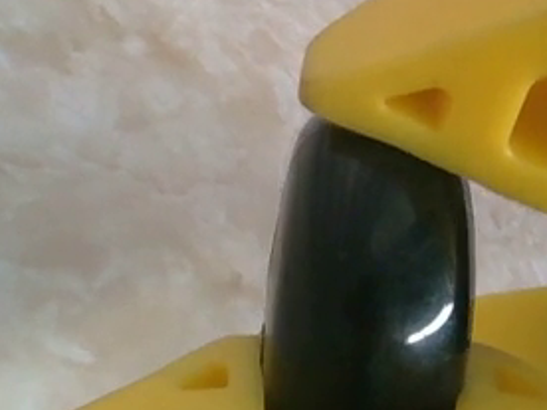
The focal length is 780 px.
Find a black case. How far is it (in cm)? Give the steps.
Location: (365, 276)
Edge pixels: (265, 318), (468, 338)
Apparent size = √((468 − 265)² + (338 − 318)²) = 204 px
True size ≈ 2.0 cm
Distance from the camera = focal length × true size ÷ apparent size = 780 × 2.0 ÷ 204 = 7.6 cm
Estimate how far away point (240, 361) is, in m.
0.082
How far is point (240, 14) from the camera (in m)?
0.479
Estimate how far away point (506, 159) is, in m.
0.074
